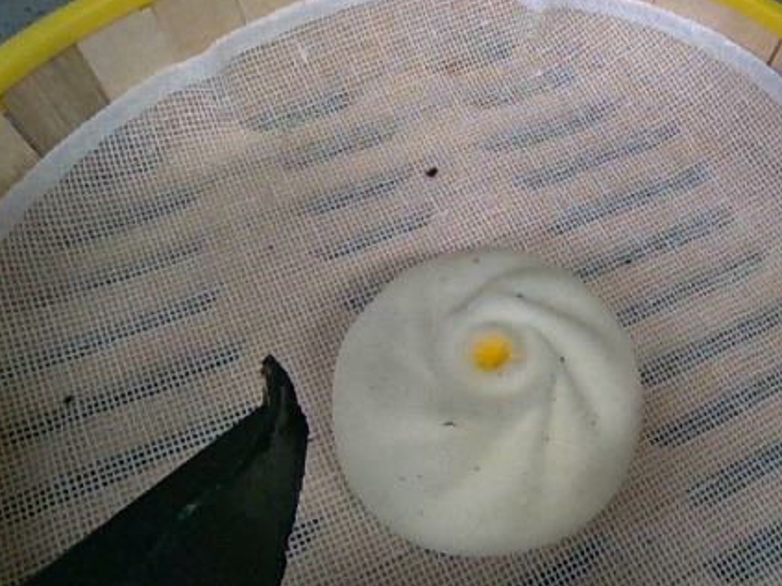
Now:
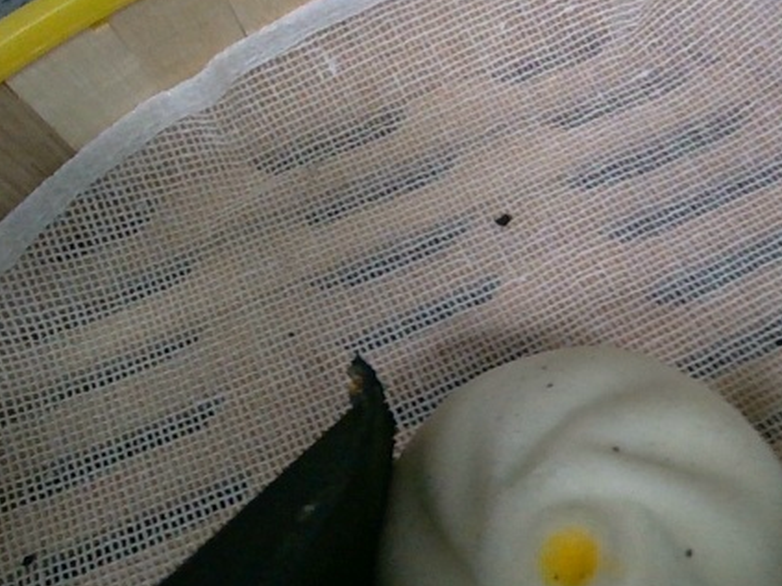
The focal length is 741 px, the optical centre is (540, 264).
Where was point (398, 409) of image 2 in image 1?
[351, 301]
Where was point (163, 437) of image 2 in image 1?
[171, 317]
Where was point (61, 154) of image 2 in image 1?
[101, 103]
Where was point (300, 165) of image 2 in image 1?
[276, 127]
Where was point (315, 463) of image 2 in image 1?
on the gripper
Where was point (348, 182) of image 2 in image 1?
[314, 141]
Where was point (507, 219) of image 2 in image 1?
[434, 172]
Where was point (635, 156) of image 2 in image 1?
[530, 131]
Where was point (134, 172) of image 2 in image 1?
[147, 124]
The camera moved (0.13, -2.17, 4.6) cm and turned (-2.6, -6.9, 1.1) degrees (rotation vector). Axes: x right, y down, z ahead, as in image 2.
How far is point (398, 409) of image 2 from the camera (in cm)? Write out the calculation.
In image 1: (351, 301)
Lens distortion: small
Without the rotation = (351, 301) rotated by (2.6, 6.9, -1.1) degrees = (444, 270)
Shift in y = 270 - 409 = -139 px
Pixels from centre = 270 - 264 = 6 px
Depth = (focal length × move down - pixels from centre × move ahead) / shift = (741 × (-2.17) - 6 × 4.6) / (-139) = (-1607.97 - 27.6) / (-139) = -1635.57 / (-139) = 11.8 cm
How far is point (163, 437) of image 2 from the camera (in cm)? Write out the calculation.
In image 1: (171, 317)
Lens distortion: small
Without the rotation = (171, 317) rotated by (2.6, 6.9, -1.1) degrees = (278, 287)
Shift in y = 287 - 437 = -150 px
Pixels from centre = 287 - 264 = 23 px
Depth = (focal length × move down - pixels from centre × move ahead) / shift = (741 × (-2.17) - 23 × 4.6) / (-150) = (-1607.97 - 105.8) / (-150) = -1713.77 / (-150) = 11.4 cm
